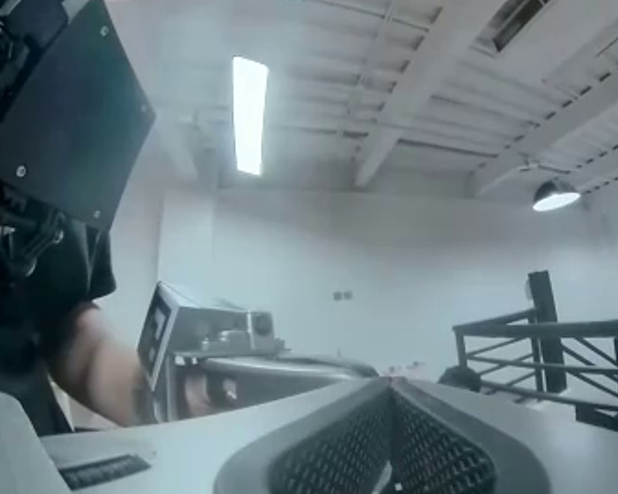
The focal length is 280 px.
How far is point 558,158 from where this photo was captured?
4.07 meters

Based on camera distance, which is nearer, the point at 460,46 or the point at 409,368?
the point at 460,46

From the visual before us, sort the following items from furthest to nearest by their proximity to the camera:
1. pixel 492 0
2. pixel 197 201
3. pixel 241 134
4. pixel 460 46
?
pixel 197 201 → pixel 241 134 → pixel 460 46 → pixel 492 0

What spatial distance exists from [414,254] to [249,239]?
2.76m

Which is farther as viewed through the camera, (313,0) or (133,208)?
(133,208)

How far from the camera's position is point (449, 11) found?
1772 mm

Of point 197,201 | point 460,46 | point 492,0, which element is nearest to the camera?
point 492,0

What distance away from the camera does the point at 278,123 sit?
12.420ft

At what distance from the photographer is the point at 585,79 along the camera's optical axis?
213.0cm

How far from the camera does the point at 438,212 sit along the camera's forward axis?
4.84 metres

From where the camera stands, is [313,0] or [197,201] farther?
[197,201]

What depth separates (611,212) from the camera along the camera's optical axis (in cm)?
473.9

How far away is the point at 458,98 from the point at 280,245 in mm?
3370

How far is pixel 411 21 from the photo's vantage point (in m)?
2.08

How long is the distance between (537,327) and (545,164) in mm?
5140

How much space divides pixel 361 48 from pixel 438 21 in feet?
2.73

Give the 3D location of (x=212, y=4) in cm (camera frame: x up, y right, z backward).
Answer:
(212.3, -99.9, -208.4)

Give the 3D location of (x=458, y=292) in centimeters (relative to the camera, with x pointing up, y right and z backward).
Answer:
(-87.1, 268.1, -452.9)

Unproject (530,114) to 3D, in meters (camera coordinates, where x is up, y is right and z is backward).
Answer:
(2.071, 3.230, -3.079)

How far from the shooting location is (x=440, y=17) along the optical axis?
1913 millimetres

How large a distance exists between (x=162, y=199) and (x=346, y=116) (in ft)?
9.88

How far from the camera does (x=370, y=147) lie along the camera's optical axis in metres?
3.89

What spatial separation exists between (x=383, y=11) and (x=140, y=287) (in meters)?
4.56
